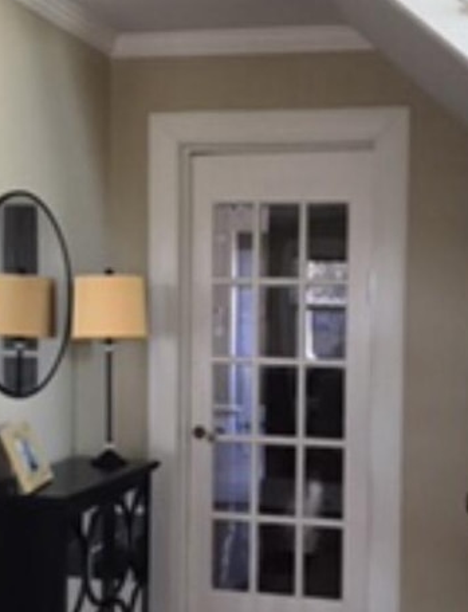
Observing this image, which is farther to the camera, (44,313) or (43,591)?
(44,313)

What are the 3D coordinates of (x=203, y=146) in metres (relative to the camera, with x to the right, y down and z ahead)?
(-0.12, -0.62, 3.68)

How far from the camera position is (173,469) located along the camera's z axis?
366 cm

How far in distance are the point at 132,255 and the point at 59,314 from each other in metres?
0.49

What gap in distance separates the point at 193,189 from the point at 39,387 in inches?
41.0

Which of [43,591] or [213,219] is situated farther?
[213,219]

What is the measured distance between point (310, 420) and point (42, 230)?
125 cm

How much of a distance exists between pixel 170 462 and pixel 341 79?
63.7 inches

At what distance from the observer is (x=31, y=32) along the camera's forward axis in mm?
3168

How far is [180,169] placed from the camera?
368 cm

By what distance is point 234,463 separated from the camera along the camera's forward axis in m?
3.69

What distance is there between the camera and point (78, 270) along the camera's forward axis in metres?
3.52

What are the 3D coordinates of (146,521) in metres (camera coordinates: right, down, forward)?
(-0.32, 0.79, 3.35)

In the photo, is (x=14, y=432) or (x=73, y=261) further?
(x=73, y=261)

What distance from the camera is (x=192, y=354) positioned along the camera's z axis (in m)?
3.73

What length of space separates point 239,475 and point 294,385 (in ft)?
1.43

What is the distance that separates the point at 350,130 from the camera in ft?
11.4

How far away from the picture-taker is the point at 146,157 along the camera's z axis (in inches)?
146

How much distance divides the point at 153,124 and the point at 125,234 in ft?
1.47

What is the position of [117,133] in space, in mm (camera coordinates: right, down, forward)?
(-465, -686, 3756)

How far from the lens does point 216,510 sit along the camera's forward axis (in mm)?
3708
